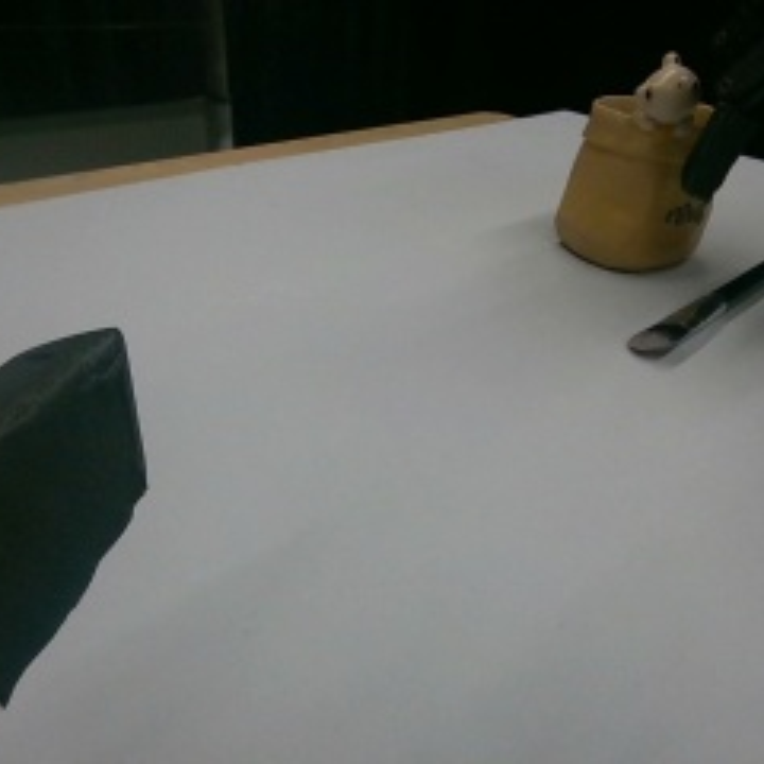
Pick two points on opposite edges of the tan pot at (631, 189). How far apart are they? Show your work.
True span ≈ 10.2 cm
Edge pixels: (614, 268), (682, 66)
Apparent span = √((682 - 614)² + (268 - 66)²) = 213 px
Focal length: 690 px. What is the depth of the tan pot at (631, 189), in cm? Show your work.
Depth = focal length × true span / apparent span = 690 × 10.2 / 213 = 33.0 cm
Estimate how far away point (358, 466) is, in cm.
22.5
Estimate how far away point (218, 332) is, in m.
0.290
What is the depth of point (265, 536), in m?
0.195
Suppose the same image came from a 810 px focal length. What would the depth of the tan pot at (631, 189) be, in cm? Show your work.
Depth = focal length × true span / apparent span = 810 × 10.2 / 213 = 38.8 cm
